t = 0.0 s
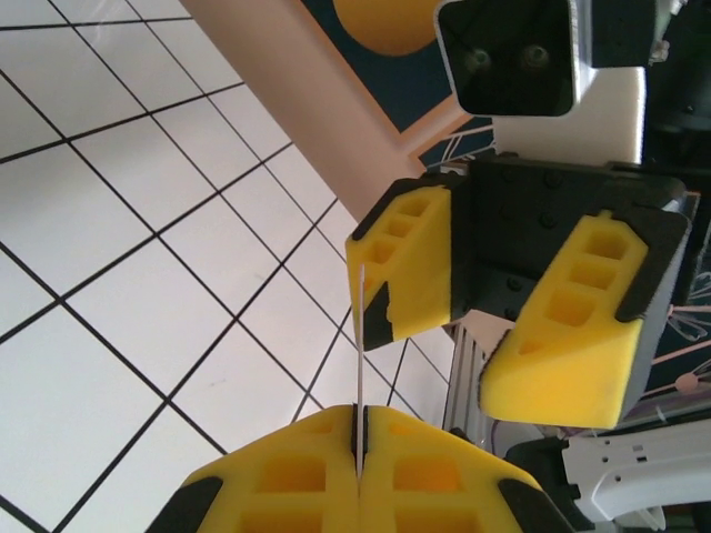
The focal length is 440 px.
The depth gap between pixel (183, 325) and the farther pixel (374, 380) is 15.4 centimetres.
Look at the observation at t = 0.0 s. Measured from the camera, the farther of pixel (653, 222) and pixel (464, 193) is pixel (464, 193).
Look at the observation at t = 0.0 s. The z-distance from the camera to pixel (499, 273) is 18.1 centimetres.
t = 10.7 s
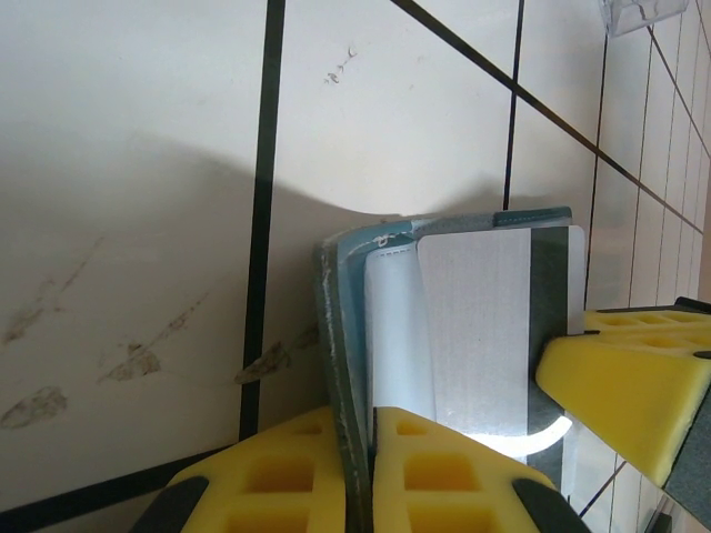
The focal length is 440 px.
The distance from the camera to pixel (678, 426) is 10.8 centimetres.
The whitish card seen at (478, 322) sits 12.0 centimetres from the camera.
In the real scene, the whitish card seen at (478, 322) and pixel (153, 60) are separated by 9.6 centimetres, point to point.
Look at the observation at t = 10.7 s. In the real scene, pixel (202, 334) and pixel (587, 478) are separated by 26.3 centimetres, point to point.
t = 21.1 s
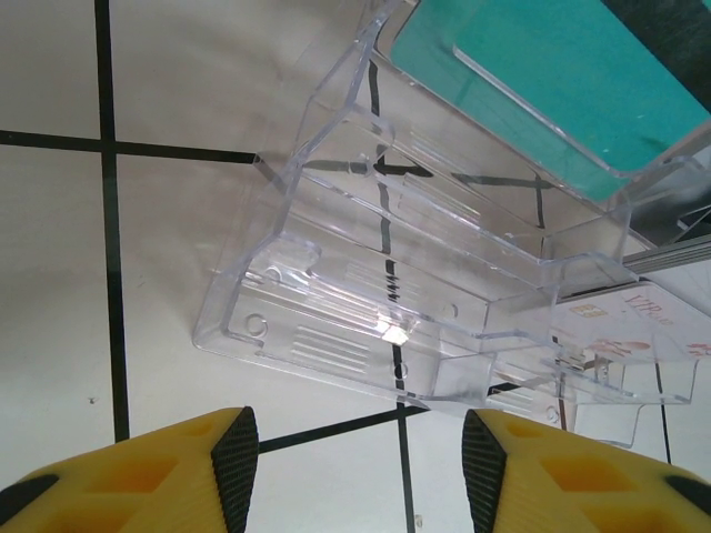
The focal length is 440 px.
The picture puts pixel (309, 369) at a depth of 16.1 centimetres.
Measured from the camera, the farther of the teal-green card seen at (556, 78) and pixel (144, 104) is pixel (144, 104).
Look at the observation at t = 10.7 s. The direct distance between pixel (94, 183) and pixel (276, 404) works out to 5.1 centimetres.
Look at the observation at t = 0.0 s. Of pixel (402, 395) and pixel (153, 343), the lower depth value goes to pixel (153, 343).
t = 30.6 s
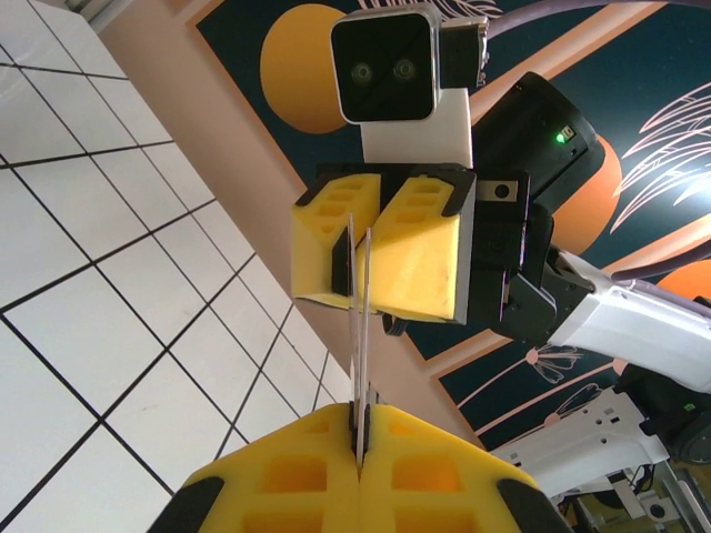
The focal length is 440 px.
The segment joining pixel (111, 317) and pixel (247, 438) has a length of 17.8 centimetres.
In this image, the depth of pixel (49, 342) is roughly 31.1 centimetres.
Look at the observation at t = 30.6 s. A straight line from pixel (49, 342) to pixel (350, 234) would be 28.8 centimetres long.
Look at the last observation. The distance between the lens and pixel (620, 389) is 42.1 centimetres.
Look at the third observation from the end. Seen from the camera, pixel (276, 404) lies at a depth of 8.6 centimetres.
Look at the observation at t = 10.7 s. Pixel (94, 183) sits 6.1 centimetres from the camera.
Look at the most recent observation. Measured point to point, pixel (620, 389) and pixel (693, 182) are 42.6 centimetres apart.
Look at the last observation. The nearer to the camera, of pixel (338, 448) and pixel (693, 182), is pixel (338, 448).
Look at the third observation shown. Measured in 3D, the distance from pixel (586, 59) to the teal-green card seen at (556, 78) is 0.7 centimetres.
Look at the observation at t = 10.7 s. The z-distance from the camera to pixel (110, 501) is 6.5 centimetres.
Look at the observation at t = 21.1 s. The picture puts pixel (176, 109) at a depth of 14.6 centimetres.
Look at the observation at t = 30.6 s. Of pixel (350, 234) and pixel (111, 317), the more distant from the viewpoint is pixel (111, 317).
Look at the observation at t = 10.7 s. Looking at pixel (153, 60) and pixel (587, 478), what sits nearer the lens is pixel (153, 60).
